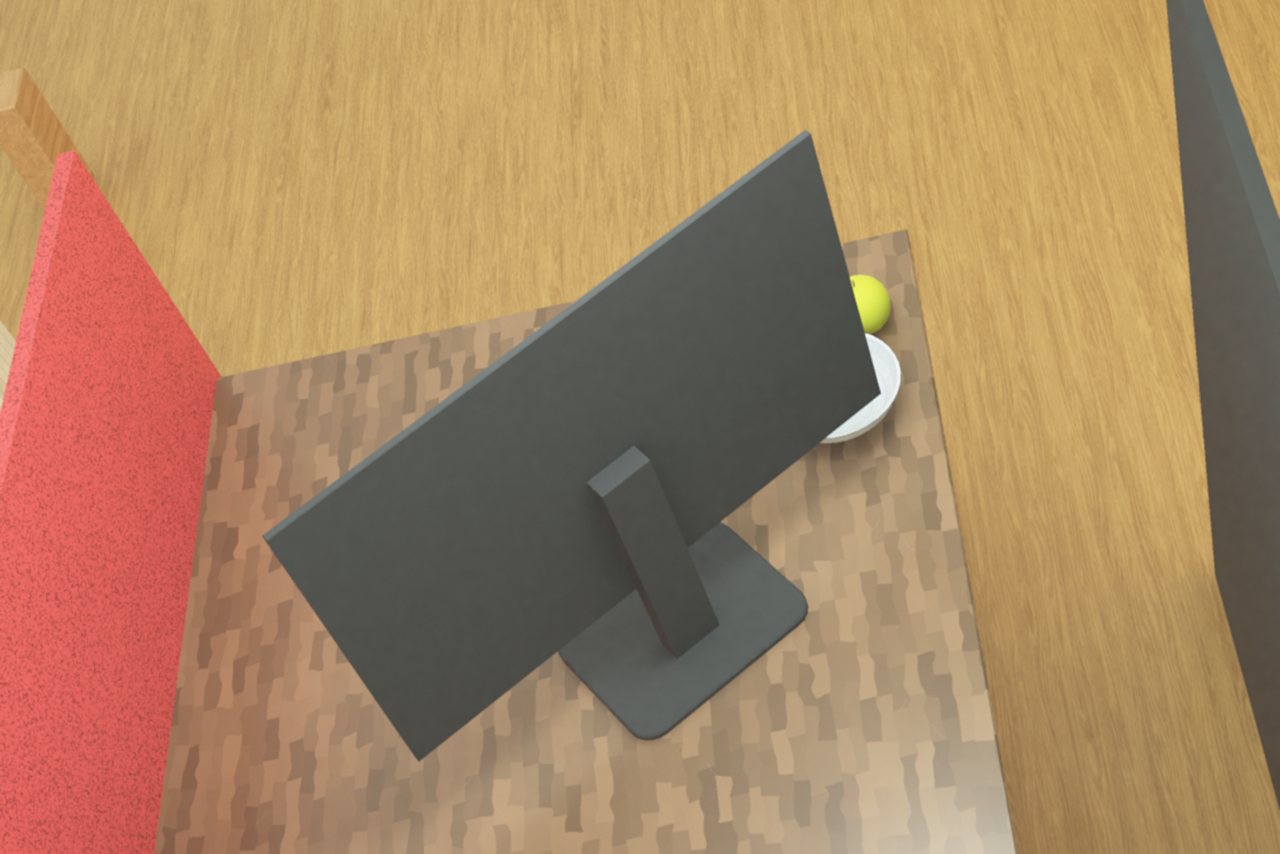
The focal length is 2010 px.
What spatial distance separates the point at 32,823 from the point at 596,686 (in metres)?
0.544

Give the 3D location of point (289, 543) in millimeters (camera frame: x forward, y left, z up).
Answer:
(1622, 282, -94)

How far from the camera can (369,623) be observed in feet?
5.671

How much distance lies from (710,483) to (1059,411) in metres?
1.315

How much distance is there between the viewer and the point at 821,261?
1.835 metres

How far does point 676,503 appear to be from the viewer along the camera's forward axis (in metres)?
1.896

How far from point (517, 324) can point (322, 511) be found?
758 millimetres

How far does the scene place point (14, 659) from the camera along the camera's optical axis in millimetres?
1821

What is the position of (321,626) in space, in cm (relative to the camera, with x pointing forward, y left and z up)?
(214.3, 33.9, -21.2)

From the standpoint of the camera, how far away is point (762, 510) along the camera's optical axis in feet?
6.839

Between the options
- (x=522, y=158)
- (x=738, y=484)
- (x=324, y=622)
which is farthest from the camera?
(x=522, y=158)

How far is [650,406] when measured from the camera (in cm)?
179.9

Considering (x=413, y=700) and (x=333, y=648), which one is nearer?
(x=413, y=700)

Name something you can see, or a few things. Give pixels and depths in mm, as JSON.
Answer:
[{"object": "monitor", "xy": [602, 479], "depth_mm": 1797}]

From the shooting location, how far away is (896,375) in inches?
82.77

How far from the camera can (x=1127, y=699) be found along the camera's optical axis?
9.030ft

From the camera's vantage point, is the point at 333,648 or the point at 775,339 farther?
the point at 333,648

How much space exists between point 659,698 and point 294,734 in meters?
0.390
